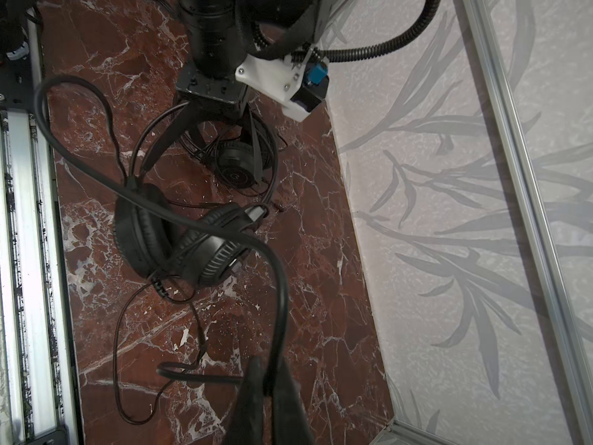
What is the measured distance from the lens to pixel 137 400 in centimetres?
35.2

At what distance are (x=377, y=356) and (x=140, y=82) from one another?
876mm

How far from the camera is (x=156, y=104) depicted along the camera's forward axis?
456mm

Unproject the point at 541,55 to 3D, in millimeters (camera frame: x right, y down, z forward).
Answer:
(458, -297, 546)

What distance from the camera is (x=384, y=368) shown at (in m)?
0.783

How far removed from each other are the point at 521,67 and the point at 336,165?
42.4 cm

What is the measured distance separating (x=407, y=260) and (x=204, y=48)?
707 millimetres

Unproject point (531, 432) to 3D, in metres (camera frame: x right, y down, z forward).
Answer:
(0.493, 0.418, 0.602)

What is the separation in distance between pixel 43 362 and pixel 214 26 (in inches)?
16.95

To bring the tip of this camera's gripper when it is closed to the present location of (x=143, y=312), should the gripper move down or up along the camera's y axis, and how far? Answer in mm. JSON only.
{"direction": "down", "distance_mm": 87}

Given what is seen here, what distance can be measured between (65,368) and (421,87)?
897 mm

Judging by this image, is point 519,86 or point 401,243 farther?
point 401,243

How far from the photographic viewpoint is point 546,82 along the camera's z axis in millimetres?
545

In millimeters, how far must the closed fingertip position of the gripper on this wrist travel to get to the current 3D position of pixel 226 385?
443

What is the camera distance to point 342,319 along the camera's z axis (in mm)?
698

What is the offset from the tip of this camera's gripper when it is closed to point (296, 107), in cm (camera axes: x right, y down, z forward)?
(1.1, -16.9, 18.5)

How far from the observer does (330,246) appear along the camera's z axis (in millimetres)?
722

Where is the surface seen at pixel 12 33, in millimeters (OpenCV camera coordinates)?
(-384, -241, 291)

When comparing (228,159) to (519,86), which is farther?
(519,86)

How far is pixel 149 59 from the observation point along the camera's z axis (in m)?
0.462

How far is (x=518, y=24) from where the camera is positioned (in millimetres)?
563

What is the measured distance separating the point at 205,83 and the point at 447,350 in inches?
31.21

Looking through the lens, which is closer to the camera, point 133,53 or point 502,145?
point 133,53

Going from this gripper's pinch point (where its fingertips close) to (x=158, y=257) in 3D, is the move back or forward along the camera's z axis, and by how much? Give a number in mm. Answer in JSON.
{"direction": "forward", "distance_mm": 150}

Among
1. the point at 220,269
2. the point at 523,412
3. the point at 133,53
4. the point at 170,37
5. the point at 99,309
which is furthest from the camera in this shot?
the point at 523,412

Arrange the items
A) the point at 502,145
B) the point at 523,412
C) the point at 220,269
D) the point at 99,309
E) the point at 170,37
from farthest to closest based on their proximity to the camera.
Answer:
the point at 523,412 → the point at 502,145 → the point at 170,37 → the point at 99,309 → the point at 220,269

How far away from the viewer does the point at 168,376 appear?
0.386m
